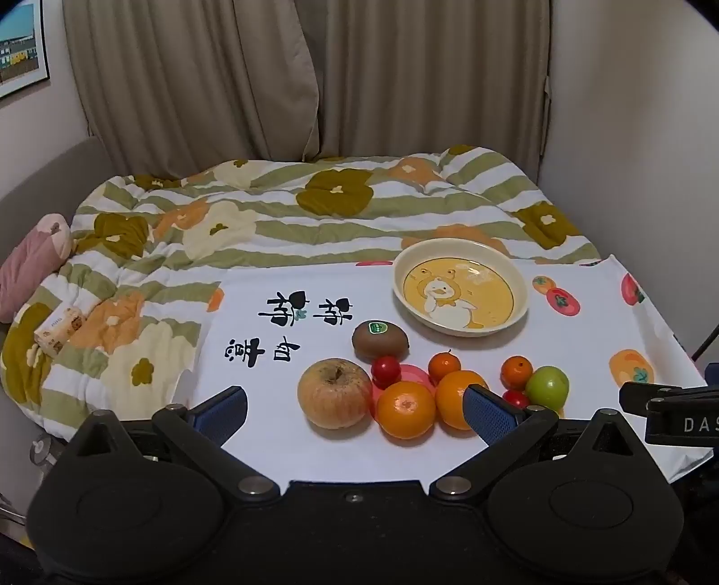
Q: Seen from the camera, which is farther off, the reddish apple or the kiwi?
A: kiwi
Q: how far is the flowered quilt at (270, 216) from the empty cream duck-print plate at (461, 287) in real life
In meters, please. Number only.
A: 0.710
Q: Give me the width of the reddish apple, please. In meters, please. Number only.
A: 0.070
Q: Would you say the empty cream duck-print plate or the flowered quilt is farther from the camera?
A: flowered quilt
Q: I need the actual distance from the reddish apple at (335, 393) to the kiwi at (380, 341), not the on-screen one. In meters, please. Number only.
A: 0.098
